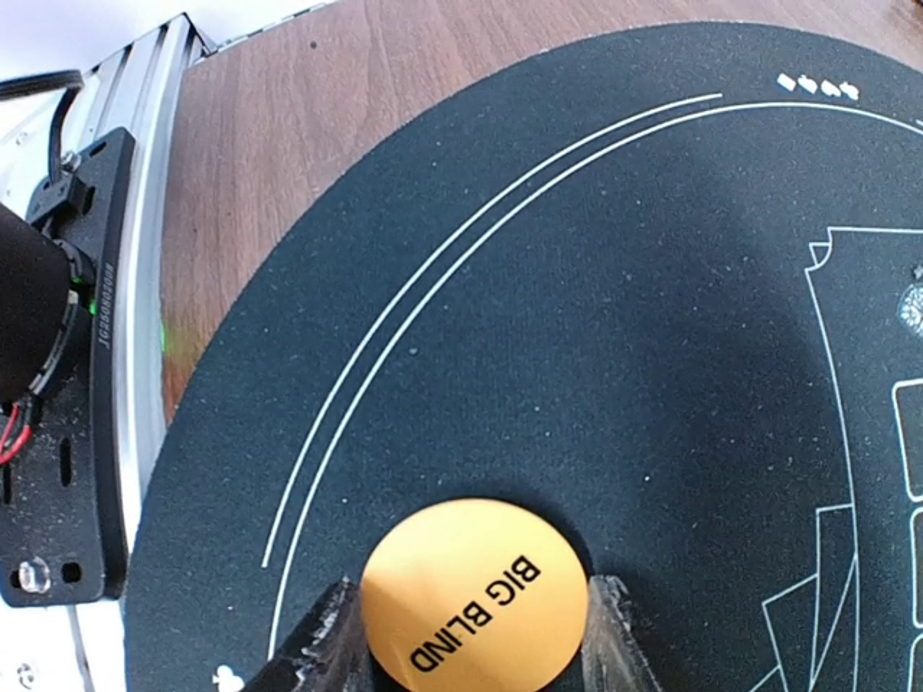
Query: How far is the orange disc from the fingertips, broken down into sideways, up-down and forward-back in centimetres? Just the number. Use signs: + is right and up and forward.
Result: [0.0, 0.1, 0.1]
